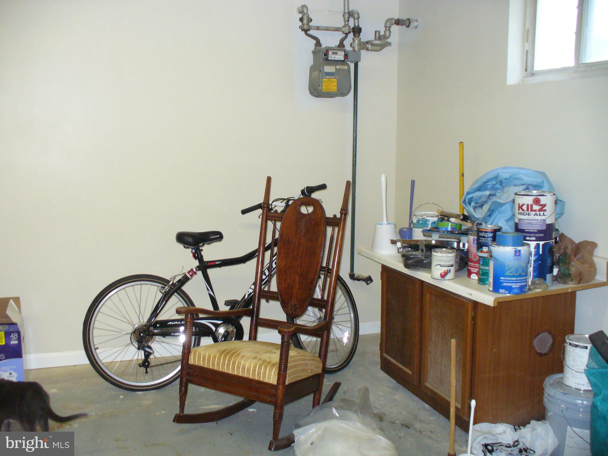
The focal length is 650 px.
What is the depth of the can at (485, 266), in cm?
291.5
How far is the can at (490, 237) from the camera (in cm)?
289.0
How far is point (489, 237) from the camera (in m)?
2.836
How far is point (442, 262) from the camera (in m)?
2.944
